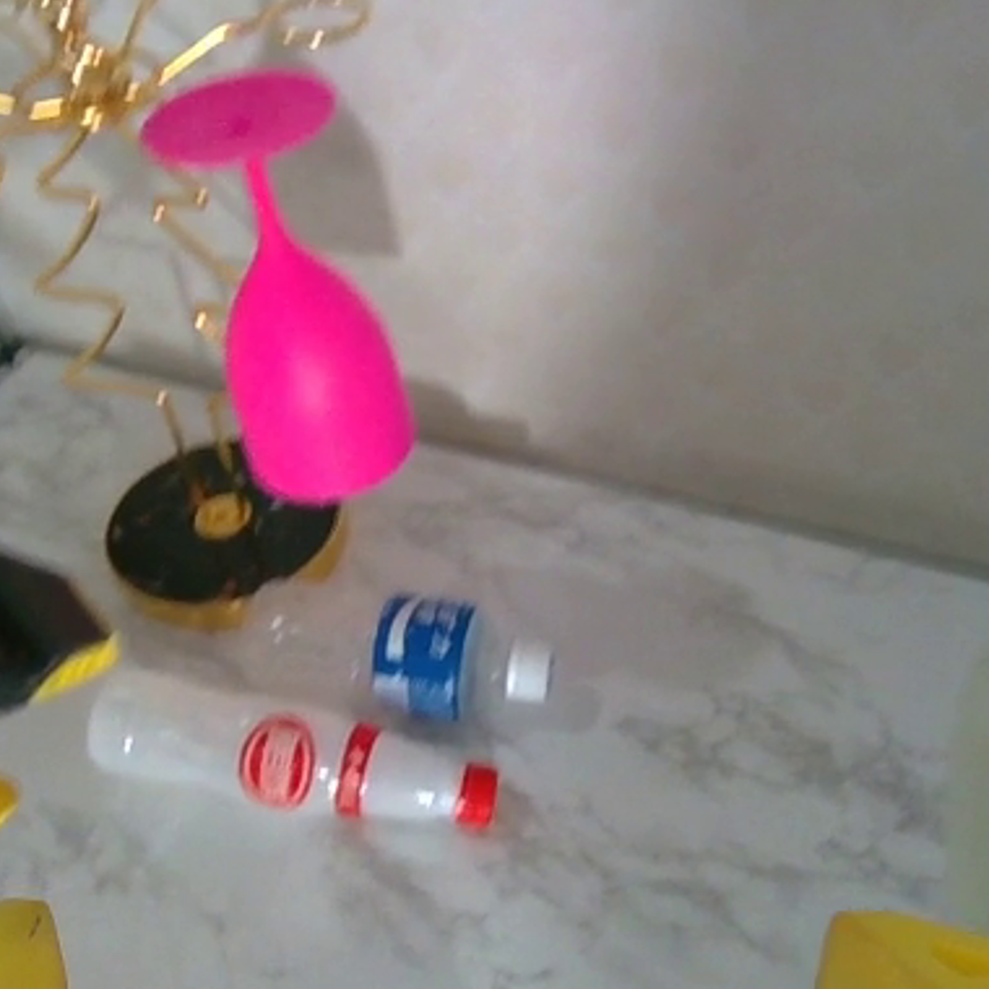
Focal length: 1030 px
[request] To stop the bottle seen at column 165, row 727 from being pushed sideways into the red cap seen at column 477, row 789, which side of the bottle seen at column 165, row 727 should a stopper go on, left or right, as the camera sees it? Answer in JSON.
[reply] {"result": "right"}
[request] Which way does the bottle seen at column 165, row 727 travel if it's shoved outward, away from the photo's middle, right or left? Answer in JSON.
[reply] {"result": "left"}
